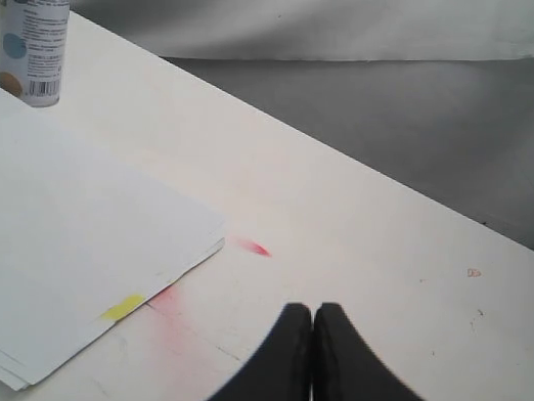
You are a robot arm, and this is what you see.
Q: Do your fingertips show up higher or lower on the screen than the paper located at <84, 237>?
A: The fingertips are lower in the shot.
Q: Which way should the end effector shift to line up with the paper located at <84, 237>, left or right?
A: Should be left.
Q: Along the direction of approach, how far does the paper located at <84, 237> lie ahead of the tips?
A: 0.252m forward.
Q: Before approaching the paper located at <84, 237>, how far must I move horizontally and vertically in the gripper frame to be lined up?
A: Move the gripper 0.163m left and 0.068m down.
